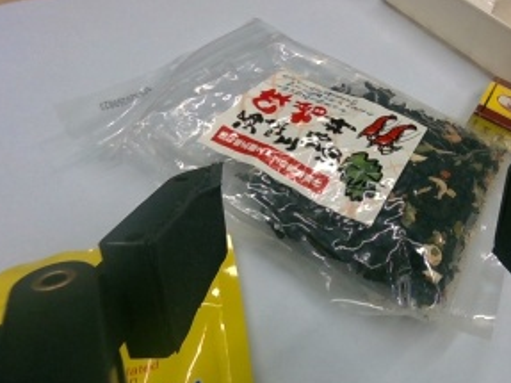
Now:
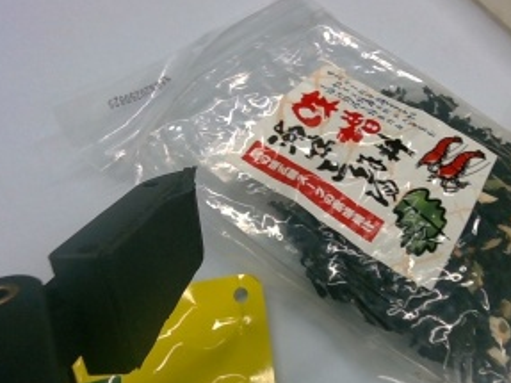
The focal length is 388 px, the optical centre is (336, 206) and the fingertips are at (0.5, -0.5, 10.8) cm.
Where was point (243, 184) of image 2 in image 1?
[212, 157]
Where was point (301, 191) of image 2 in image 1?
[260, 159]
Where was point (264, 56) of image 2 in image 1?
[229, 66]
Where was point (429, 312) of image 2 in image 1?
[370, 243]
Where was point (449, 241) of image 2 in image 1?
[385, 189]
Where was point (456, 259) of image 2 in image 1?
[392, 202]
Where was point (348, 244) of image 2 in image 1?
[300, 196]
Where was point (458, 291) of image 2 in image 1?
[394, 225]
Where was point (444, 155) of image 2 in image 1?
[381, 128]
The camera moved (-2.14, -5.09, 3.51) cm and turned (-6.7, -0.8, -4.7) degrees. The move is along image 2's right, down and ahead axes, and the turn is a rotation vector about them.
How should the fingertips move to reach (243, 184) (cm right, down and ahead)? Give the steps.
In image 1: (212, 157)
Lens distortion: small
Without the rotation = (212, 157) rotated by (6.7, 0.8, 4.7) degrees = (221, 100)
Disparity in y = 100 - 184 = -84 px
Pixels from centre = 100 - 206 = -106 px
Depth = (focal length · move down - pixels from centre · move ahead) / disparity = (388 · (-5.09) - (-106) · 3.51) / (-84) = (-1974.92 - (-372.06)) / (-84) = -1602.86 / (-84) = 19.1 cm
Right of the camera = (x - centre x) · depth / focal length = (243 - 336) · 19.1 / 388 = -4.6 cm
Down from the camera = (y - centre y) · depth / focal length = (184 - 206) · 19.1 / 388 = -1.1 cm
Offset = (right, down, depth) - fingertips = (-4.6, -1.1, 19.1) - (0.5, -0.5, 10.8) = (-5.1, -0.6, 8.3) cm
Would the fingertips close on that exact spot? no
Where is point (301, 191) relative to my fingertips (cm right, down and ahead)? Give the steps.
In image 1: (260, 159)
Lens distortion: small
Without the rotation = (260, 159) rotated by (6.7, 0.8, 4.7) degrees = (270, 106)
Disparity in y = 106 - 191 = -85 px
Pixels from centre = 106 - 206 = -100 px
Depth = (focal length · move down - pixels from centre · move ahead) / disparity = (388 · (-5.09) - (-100) · 3.51) / (-85) = (-1974.92 - (-351)) / (-85) = -1623.92 / (-85) = 19.1 cm
Right of the camera = (x - centre x) · depth / focal length = (301 - 336) · 19.1 / 388 = -1.7 cm
Down from the camera = (y - centre y) · depth / focal length = (191 - 206) · 19.1 / 388 = -0.7 cm
Offset = (right, down, depth) - fingertips = (-1.7, -0.7, 19.1) - (0.5, -0.5, 10.8) = (-2.2, -0.2, 8.3) cm
Would the fingertips close on that exact spot? no
